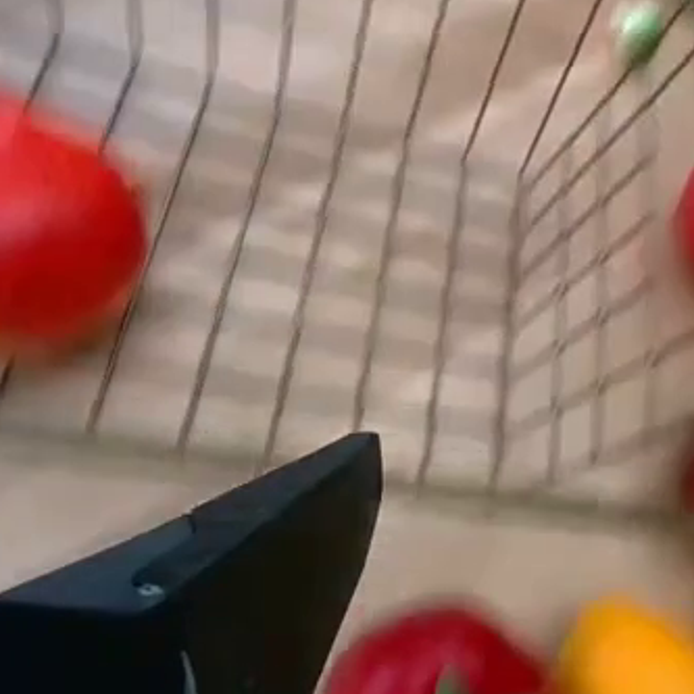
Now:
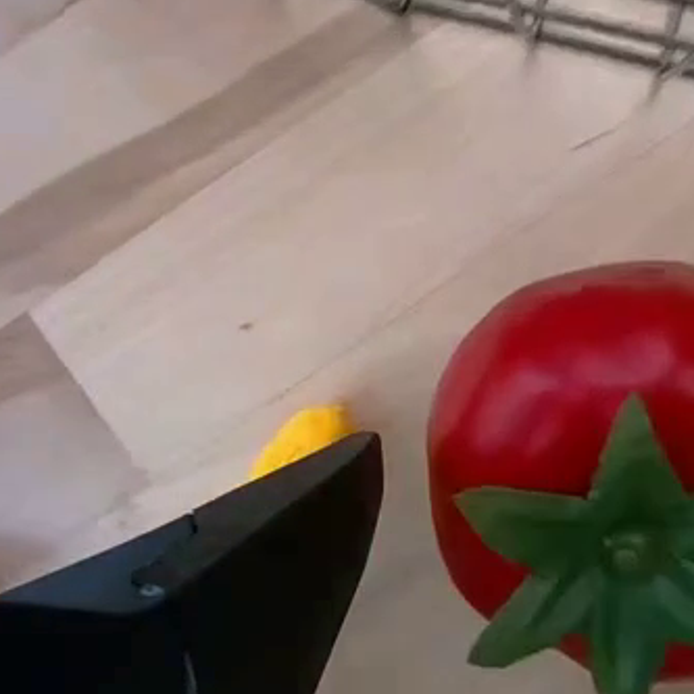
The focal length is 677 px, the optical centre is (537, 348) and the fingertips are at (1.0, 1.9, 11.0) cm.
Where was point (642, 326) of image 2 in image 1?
[448, 636]
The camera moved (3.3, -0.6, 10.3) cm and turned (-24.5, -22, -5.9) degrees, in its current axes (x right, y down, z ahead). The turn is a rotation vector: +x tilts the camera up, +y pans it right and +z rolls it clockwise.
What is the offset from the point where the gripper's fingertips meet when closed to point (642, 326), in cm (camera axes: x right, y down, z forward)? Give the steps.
Match in image 1: (448, 636)
Lens distortion: too large to triangulate
Depth ≈ 9.0 cm
Right of the camera = (x - centre x) * depth / focal length = (642 - 537) * 9.0 / 677 = 1.4 cm
Down from the camera = (y - centre y) * depth / focal length = (326 - 348) * 9.0 / 677 = -0.3 cm
From the fingertips = (right, down, depth) - fingertips = (1.4, -0.3, 9.0) - (1.0, 1.9, 11.0) = (0.4, -2.2, -2.0) cm
Between the fingers? no
